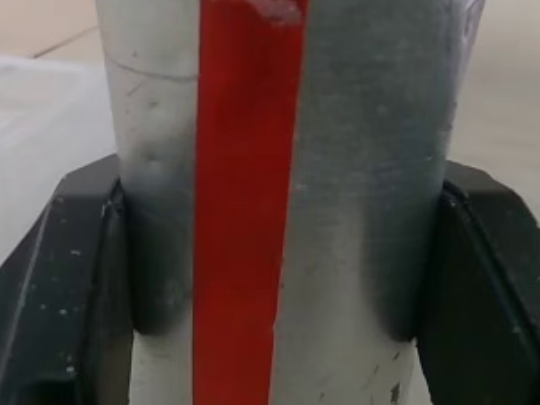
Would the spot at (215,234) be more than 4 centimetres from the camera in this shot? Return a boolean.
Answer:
True
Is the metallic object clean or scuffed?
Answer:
It is scuffed, with small marks and scratches on its surface.
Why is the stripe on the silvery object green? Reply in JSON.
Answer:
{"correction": "The stripe is red, not green."}
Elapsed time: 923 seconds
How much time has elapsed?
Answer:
The elapsed time is 923 seconds.
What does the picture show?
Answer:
A close-up of a scuffed silvery cylindrical object with a red stripe, between two black gripper fingers.
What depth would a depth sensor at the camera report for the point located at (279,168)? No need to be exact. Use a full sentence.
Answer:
From the lens, the point located at (279,168) is about 7 centimetres away.
